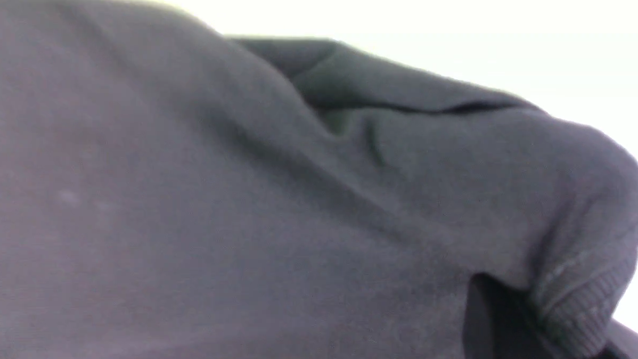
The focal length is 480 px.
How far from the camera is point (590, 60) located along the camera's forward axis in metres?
0.213

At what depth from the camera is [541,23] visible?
0.203 meters

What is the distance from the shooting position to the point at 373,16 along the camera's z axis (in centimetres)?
18.8

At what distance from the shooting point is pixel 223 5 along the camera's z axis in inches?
6.91

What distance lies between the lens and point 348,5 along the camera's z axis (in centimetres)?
18.4

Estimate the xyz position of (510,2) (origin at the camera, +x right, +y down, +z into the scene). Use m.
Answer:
(0.079, -0.073, 0.198)

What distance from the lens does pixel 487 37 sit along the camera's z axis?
0.655 ft

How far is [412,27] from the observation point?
19.2 cm

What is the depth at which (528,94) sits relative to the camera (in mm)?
211

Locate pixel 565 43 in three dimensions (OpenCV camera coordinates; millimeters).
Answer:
(107, -59, 208)

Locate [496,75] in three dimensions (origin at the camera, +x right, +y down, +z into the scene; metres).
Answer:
(0.076, -0.045, 0.205)

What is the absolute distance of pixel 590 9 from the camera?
20.6 centimetres
